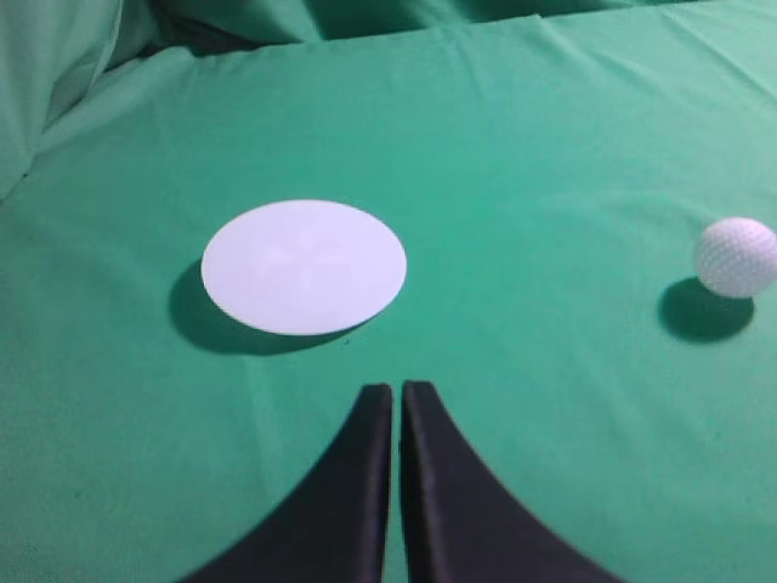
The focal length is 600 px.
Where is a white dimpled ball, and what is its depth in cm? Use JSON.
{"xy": [737, 248], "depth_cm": 29.0}
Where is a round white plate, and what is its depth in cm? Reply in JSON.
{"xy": [300, 267], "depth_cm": 35.1}
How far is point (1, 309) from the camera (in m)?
0.350
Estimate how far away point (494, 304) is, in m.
0.326
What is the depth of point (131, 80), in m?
0.605
